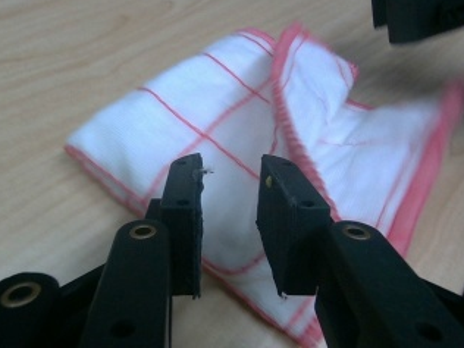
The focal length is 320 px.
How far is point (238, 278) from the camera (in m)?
0.13
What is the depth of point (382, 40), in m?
0.26
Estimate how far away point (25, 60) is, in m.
0.19
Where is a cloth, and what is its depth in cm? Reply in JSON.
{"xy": [235, 134], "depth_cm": 15.4}
